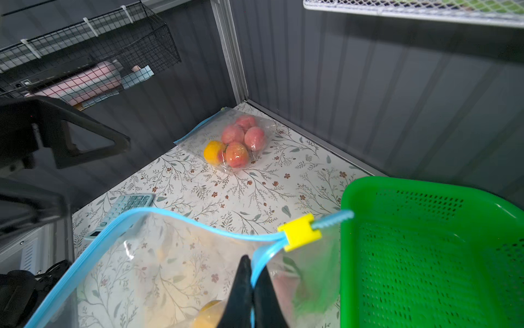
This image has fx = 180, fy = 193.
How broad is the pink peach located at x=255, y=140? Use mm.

65 millimetres

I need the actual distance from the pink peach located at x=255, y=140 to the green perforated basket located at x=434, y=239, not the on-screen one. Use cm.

44 centimetres

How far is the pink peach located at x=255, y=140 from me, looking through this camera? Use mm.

549 millimetres

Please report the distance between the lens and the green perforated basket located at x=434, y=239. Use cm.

36 centimetres

